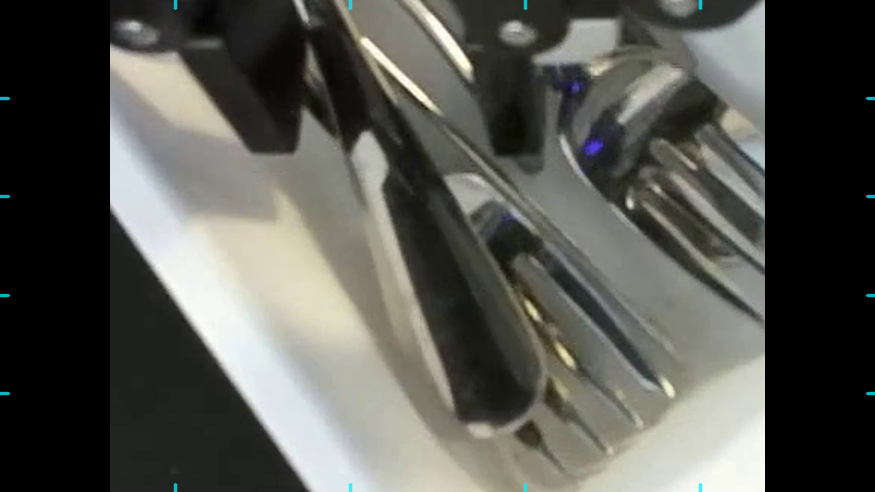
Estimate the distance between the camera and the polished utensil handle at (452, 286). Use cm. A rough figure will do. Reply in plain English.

Maybe 16 centimetres.

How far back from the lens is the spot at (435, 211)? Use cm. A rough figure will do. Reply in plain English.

About 17 centimetres from the camera.

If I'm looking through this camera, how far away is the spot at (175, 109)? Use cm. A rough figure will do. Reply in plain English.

About 17 centimetres from the camera.

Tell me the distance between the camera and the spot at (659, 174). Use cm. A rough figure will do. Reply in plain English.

The depth is 17 centimetres.

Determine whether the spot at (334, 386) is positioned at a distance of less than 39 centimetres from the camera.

yes

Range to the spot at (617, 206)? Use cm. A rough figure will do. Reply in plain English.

I'd say 18 centimetres.

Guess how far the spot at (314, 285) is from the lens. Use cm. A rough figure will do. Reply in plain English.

The camera is 17 centimetres from the spot at (314, 285).

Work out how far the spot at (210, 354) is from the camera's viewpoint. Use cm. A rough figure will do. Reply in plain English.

19 centimetres or so.

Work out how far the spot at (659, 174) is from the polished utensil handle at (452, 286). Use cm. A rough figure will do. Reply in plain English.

Around 4 centimetres, point to point.

